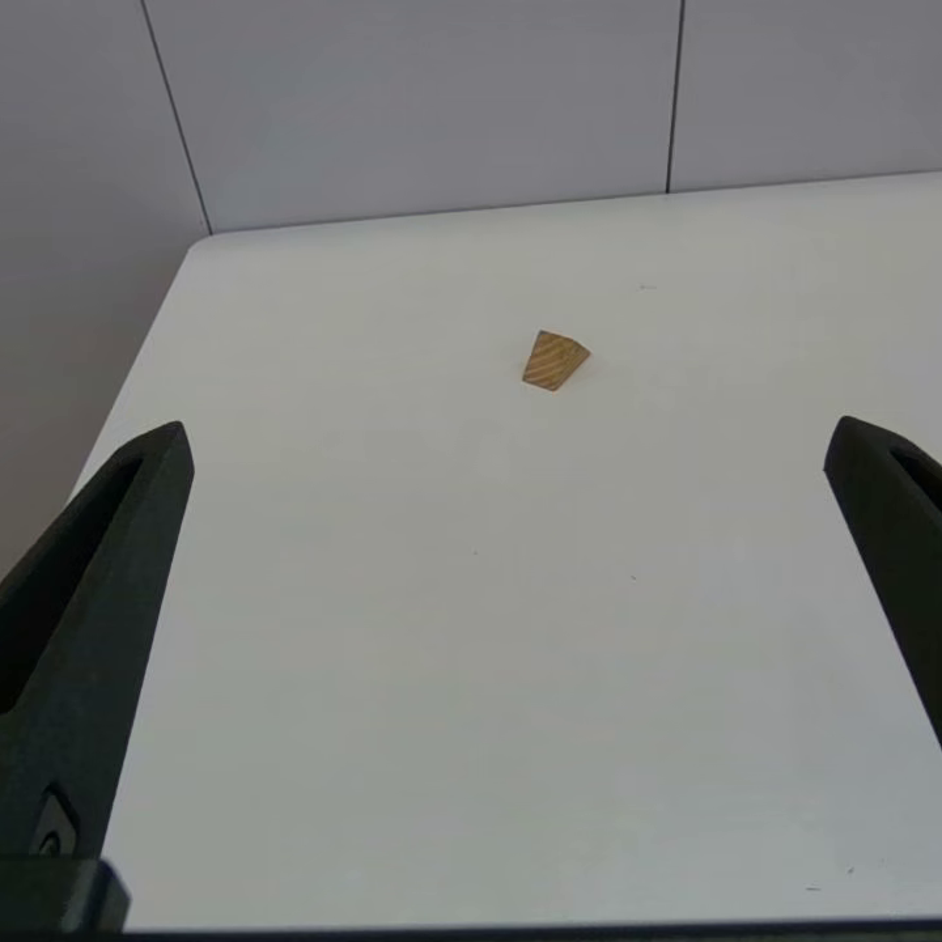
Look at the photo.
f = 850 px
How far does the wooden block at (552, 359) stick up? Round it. 2cm
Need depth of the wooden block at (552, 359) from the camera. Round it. 53cm
